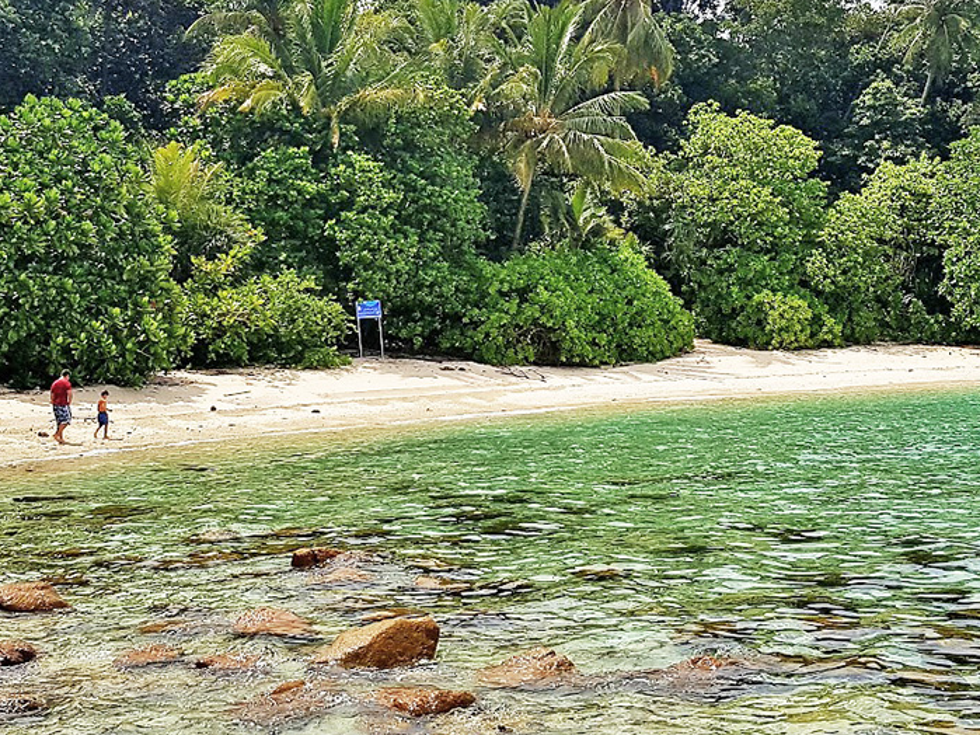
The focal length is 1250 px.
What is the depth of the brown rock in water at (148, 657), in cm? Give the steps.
Edges: (114, 661), (181, 652)
Actual size ≈ 37.5 cm
Size in pixels = √((181 − 114)² + (661 − 652)²) = 68 px
Distance from the camera = focal length × actual size ÷ size in pixels = 1250 × 37.5 ÷ 68 = 689.3 cm
